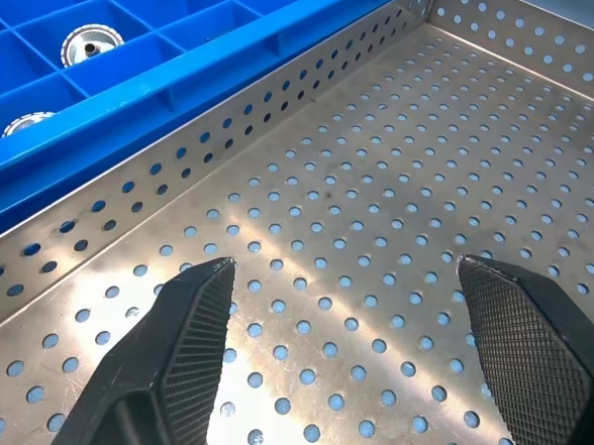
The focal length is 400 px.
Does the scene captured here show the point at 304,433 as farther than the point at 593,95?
No

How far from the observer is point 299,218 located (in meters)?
0.232

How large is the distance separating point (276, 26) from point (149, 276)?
6.38 inches

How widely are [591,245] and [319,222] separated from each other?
16.4 cm

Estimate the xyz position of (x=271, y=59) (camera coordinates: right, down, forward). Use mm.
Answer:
(-16, -104, 255)

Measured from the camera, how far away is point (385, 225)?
0.233m

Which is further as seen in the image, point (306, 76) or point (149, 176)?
point (306, 76)

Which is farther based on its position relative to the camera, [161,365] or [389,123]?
[389,123]

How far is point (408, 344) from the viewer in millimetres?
193

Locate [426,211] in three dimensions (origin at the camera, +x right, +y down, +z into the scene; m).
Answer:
(0.079, -0.007, 0.242)

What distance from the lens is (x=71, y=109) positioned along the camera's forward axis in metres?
0.183

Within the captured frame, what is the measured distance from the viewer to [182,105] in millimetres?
223

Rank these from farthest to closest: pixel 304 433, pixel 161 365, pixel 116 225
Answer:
pixel 116 225
pixel 304 433
pixel 161 365

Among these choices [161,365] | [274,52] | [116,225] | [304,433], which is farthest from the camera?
[274,52]

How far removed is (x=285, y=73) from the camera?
0.237 metres

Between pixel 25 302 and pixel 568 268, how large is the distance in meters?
0.287

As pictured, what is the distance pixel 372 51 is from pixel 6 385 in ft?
1.006

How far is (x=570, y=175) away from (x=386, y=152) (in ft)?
0.423

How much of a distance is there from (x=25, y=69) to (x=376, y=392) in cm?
28.3

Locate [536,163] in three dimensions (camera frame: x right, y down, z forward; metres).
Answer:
(0.165, -0.040, 0.272)

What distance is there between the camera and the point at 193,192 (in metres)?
0.235

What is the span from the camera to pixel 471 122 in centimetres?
29.2

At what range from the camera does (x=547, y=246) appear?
23.3 cm
